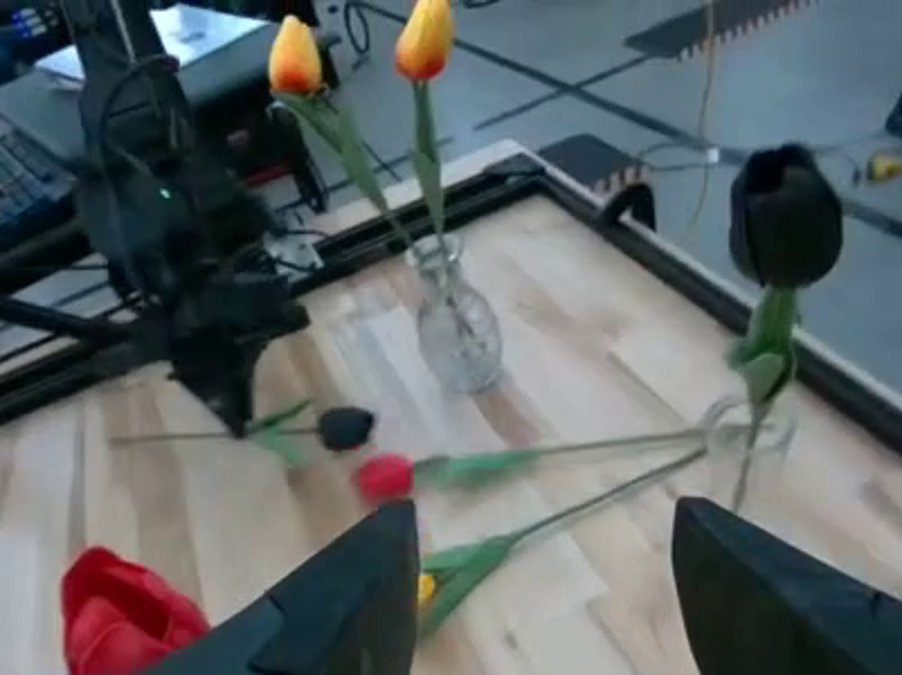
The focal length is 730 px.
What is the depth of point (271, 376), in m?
0.753
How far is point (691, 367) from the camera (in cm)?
63.0
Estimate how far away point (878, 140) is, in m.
2.583
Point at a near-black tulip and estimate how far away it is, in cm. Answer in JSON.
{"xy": [786, 232], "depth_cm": 21.5}
